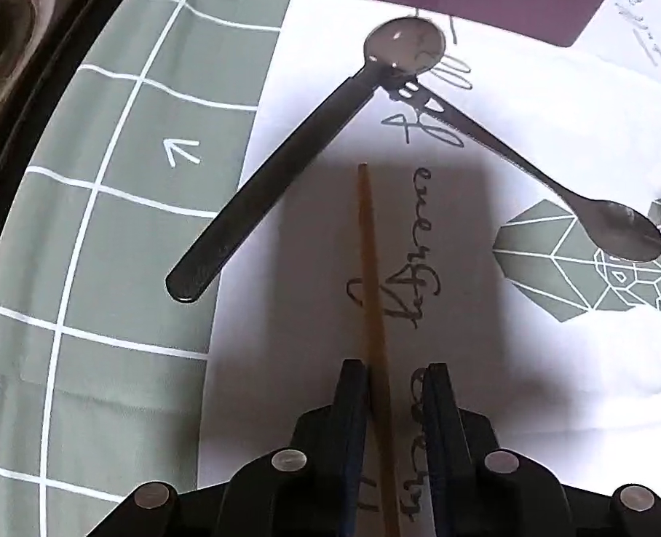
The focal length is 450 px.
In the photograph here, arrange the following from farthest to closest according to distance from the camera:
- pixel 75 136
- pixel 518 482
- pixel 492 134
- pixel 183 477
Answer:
pixel 492 134 > pixel 75 136 > pixel 183 477 > pixel 518 482

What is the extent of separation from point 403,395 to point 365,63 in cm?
13.2

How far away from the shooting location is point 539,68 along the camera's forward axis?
0.612 feet

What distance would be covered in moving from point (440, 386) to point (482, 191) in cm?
8.3

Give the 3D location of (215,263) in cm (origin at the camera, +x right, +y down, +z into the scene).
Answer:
(-3.6, -0.1, 13.9)

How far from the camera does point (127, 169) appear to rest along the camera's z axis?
0.14 metres

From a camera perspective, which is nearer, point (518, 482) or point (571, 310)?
point (518, 482)

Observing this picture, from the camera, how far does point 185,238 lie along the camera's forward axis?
14.0 centimetres

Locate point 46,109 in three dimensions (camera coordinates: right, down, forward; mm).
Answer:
(-119, -62, 148)

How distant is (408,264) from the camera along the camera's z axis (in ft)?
0.47

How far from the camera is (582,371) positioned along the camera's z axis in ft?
0.44

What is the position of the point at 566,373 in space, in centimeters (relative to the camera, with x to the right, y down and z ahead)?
(7.9, 3.7, 13.3)

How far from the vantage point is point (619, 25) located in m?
0.22

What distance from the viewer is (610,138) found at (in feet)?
0.57

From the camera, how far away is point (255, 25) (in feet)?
0.58

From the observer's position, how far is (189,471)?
115mm

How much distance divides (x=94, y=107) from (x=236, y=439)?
0.402ft

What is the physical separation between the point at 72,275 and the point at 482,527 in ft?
0.42

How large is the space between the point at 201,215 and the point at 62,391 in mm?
73

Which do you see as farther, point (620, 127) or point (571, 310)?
point (620, 127)

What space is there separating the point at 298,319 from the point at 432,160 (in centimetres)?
7.7

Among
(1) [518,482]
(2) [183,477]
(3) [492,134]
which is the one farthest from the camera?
(3) [492,134]

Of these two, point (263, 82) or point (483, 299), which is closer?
point (483, 299)
